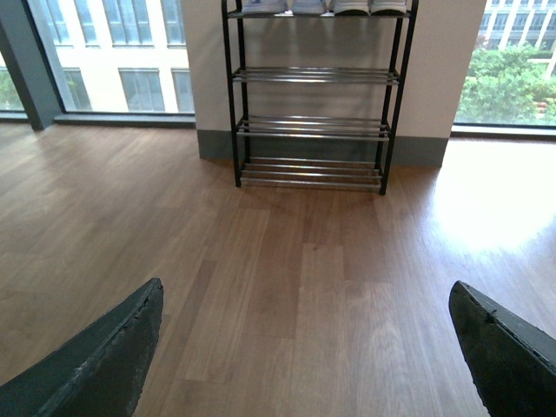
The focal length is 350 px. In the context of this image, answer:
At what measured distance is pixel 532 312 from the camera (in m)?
0.717

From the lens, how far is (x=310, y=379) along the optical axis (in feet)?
2.009

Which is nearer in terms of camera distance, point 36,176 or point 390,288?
point 390,288

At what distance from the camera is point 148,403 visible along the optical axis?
1.905 ft

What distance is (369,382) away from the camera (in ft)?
1.980

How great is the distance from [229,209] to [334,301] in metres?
0.460

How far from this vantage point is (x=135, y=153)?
144.7 centimetres

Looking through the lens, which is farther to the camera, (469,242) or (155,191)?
(155,191)

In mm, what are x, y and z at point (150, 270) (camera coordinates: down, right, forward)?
(141, -311, 842)

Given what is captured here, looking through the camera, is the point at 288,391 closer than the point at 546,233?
Yes

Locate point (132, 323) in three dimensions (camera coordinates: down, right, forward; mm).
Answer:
(26, -34, 80)

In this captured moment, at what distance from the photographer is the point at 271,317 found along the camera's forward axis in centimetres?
72.6

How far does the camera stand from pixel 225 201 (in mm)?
1115

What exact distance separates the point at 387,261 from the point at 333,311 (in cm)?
21.9

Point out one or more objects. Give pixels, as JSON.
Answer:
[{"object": "grey-green skirting band", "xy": [417, 149]}, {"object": "white wall pillar", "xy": [434, 69]}]

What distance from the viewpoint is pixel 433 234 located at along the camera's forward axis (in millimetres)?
956

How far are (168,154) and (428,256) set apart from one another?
1071 mm

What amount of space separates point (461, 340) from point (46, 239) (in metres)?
1.102
